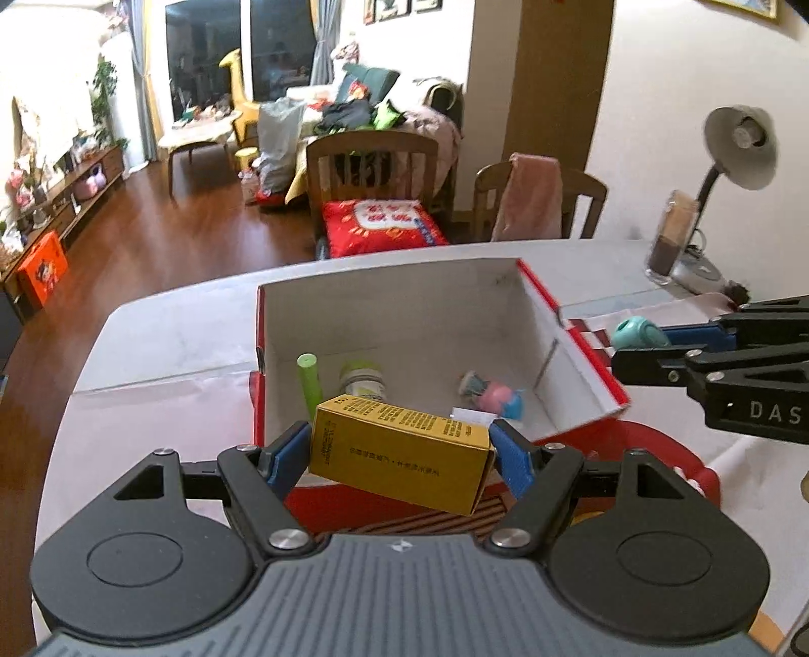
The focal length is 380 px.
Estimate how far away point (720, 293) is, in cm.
56.9
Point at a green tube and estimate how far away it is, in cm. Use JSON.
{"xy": [307, 361], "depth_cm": 31.1}
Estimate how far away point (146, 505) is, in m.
0.060
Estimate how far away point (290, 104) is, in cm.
201.6
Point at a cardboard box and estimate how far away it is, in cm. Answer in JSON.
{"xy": [425, 459], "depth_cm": 13.3}
